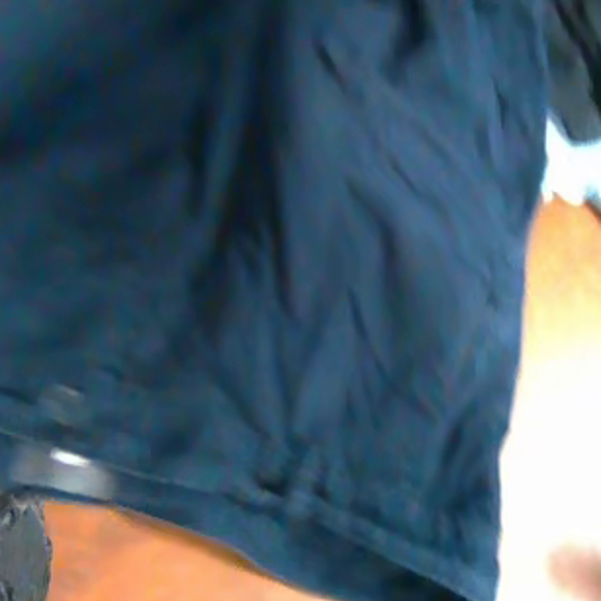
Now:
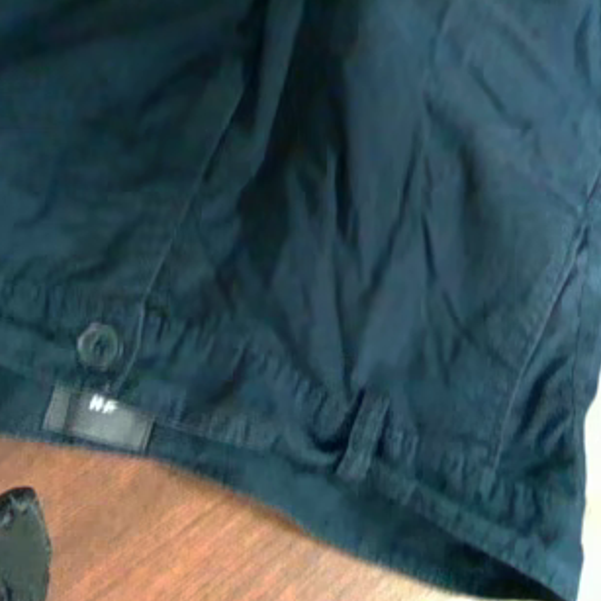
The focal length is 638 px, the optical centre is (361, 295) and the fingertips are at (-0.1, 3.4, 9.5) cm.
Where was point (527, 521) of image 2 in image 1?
[449, 544]
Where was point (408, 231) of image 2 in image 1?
[338, 301]
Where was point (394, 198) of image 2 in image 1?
[325, 272]
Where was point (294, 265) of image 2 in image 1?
[240, 333]
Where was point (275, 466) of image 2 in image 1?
[226, 508]
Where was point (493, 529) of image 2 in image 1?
[420, 552]
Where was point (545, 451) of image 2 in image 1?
[464, 484]
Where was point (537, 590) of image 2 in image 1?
out of view
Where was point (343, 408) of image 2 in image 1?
[285, 454]
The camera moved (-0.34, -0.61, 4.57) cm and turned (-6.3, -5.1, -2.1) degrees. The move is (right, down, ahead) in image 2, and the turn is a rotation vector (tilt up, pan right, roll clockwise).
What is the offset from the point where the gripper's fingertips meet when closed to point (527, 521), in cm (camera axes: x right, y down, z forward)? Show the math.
In image 1: (449, 544)
Lens distortion: small
Corrected for the turn = (449, 544) rotated by (6.3, 5.1, 2.1) degrees = (496, 473)
Disparity in y = 473 - 521 = -48 px
Pixels from centre = 473 - 295 = 178 px
Depth = (focal length * move down - pixels from centre * move ahead) / disparity = (638 * (-0.61) - 178 * 4.57) / (-48) = (-389.18 - 813.46) / (-48) = -1202.64 / (-48) = 25.1 cm
Right of the camera = (x - centre x) * depth / focal length = (527 - 361) * 25.1 / 638 = 6.5 cm
Down from the camera = (y - centre y) * depth / focal length = (521 - 295) * 25.1 / 638 = 8.9 cm
Offset = (right, down, depth) - fingertips = (6.5, 8.9, 25.1) - (-0.1, 3.4, 9.5) = (6.6, 5.5, 15.6) cm
Between the fingers? no
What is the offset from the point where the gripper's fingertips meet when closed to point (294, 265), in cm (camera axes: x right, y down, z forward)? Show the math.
In image 1: (240, 333)
Lens distortion: small
Corrected for the turn = (240, 333) rotated by (6.3, 5.1, 2.1) degrees = (298, 259)
Disparity in y = 259 - 265 = -6 px, too small to triangulate
Depth ≈ 27.9 cm
Right of the camera = (x - centre x) * depth / focal length = (294 - 361) * 27.9 / 638 = -2.9 cm
Down from the camera = (y - centre y) * depth / focal length = (265 - 295) * 27.9 / 638 = -1.3 cm
Offset = (right, down, depth) - fingertips = (-2.9, -1.3, 27.9) - (-0.1, 3.4, 9.5) = (-2.8, -4.7, 18.4) cm
Between the fingers? no
